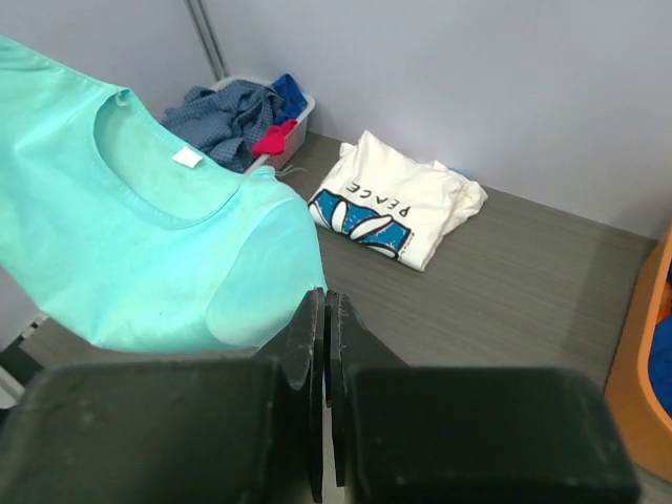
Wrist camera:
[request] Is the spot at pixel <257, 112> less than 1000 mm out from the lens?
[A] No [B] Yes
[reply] B
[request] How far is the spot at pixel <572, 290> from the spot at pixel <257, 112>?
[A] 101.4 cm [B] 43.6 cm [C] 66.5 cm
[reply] C
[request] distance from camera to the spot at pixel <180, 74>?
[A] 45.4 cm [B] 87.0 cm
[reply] B
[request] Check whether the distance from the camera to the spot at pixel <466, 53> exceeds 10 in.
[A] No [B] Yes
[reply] B
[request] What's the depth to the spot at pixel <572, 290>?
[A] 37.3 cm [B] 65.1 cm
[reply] B
